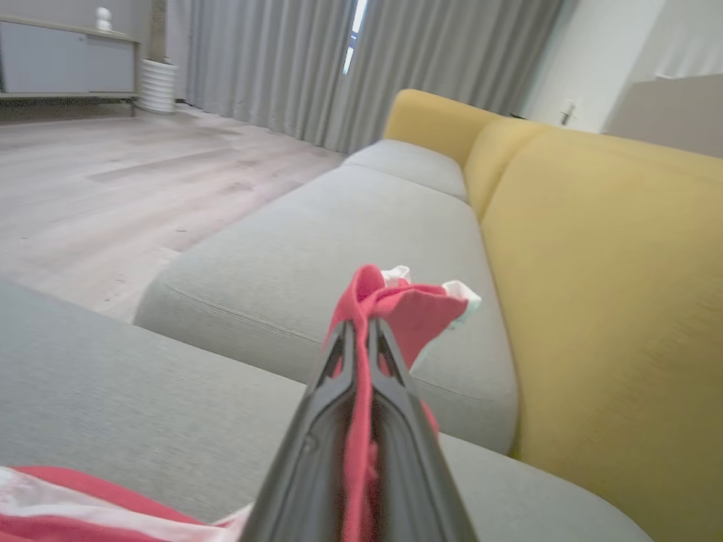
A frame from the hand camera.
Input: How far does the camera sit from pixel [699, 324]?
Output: around 339 mm
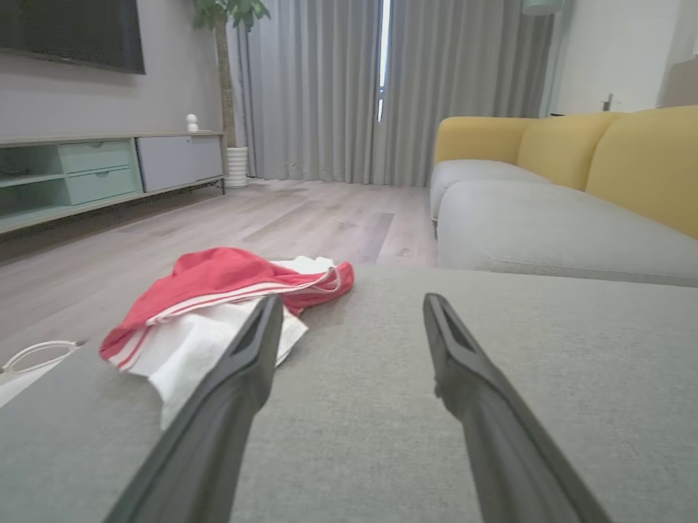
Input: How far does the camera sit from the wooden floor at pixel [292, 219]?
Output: around 2287 mm
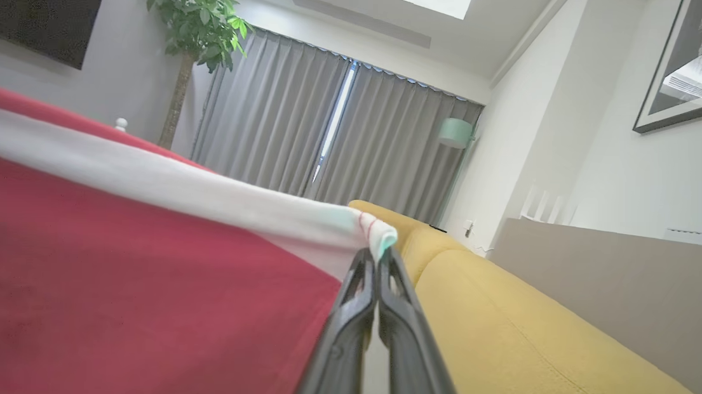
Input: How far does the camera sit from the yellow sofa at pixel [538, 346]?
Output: around 403 mm
